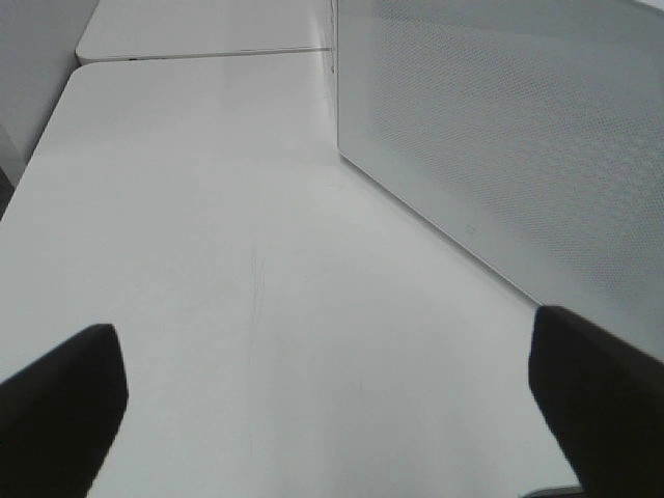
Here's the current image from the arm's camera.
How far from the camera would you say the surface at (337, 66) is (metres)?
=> Approx. 0.470 metres
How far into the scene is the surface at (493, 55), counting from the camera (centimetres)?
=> Approx. 33.1 centimetres
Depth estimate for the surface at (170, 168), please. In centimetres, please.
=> Approx. 56.1 centimetres
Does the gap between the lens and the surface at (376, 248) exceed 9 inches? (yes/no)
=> Yes
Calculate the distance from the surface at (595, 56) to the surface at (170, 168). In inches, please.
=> Approx. 16.7 inches
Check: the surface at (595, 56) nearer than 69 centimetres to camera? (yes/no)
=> Yes
